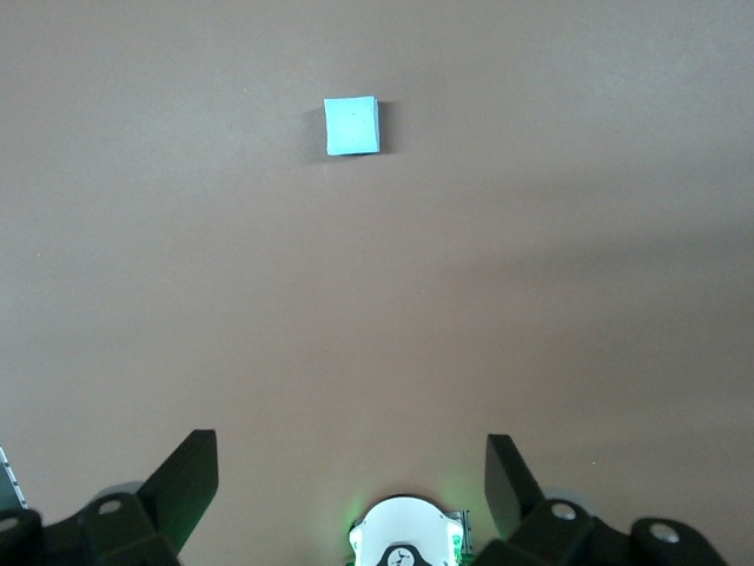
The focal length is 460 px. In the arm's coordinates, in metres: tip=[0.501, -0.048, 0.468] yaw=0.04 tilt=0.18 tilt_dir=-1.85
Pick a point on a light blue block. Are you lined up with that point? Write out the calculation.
Light blue block: at (352, 126)
Where the gripper would land: (392, 245)
Gap right in the image ~ -0.041 m
Gap up in the image ~ 0.150 m
Image right, in the arm's axes = (cos(yaw), sin(yaw)) = (cos(0.04), sin(0.04)) = (0.999, 0.040)
Image up, in the arm's axes = (-sin(yaw), cos(yaw)) = (-0.040, 0.999)
Move = gap right * image right + gap up * image up = -0.041 * (0.999, 0.040) + 0.150 * (-0.040, 0.999) = (-0.047, 0.148) m
New position = tip + move = (0.501, -0.048) + (-0.047, 0.148) = (0.454, 0.100) m
Length of the move = sqrt((-0.047)**2 + 0.148**2) = 0.155 m
Lined up (within 0.02 m)? 0.155 >= 0.02, so no
